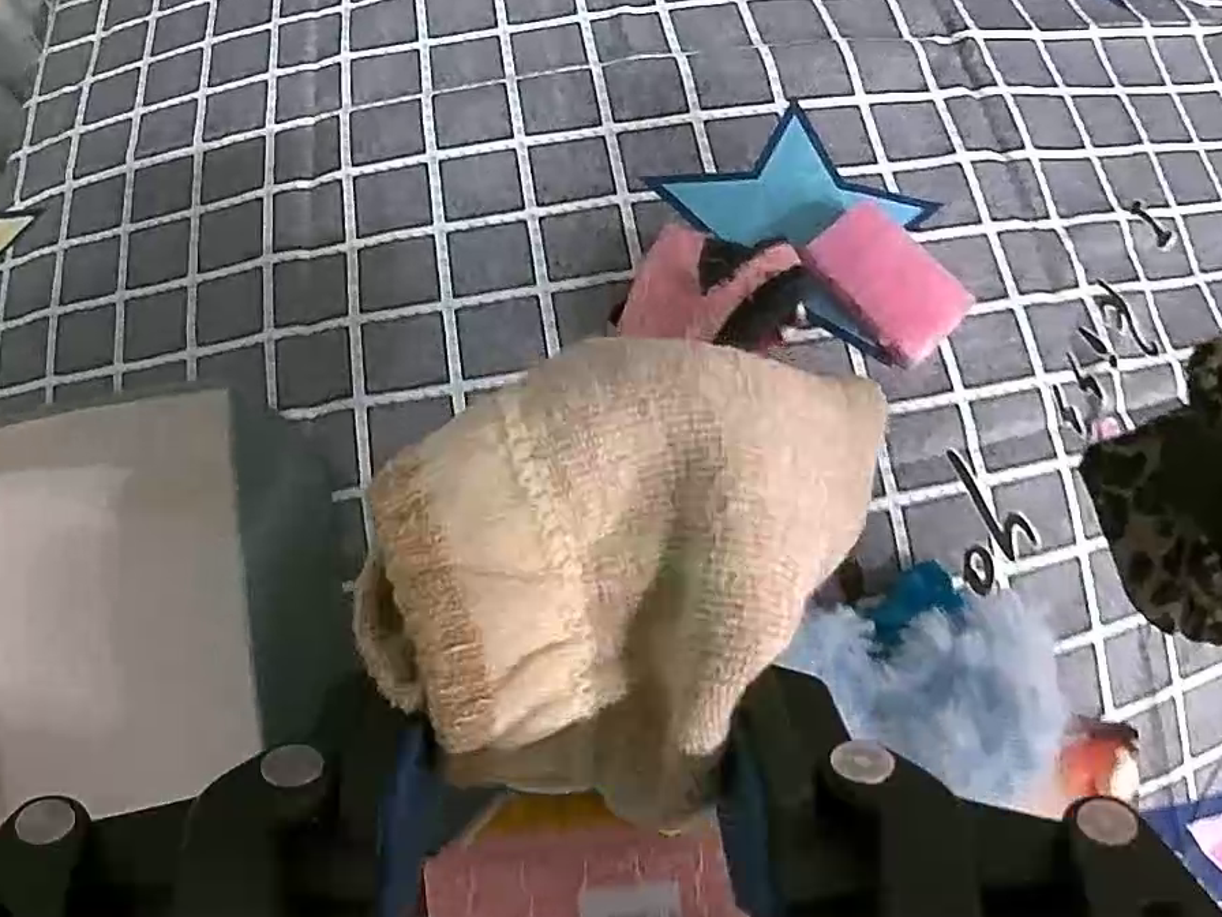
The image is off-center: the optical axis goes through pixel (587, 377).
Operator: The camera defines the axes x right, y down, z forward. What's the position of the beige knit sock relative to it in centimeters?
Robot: [0.4, 1.6, 8.8]
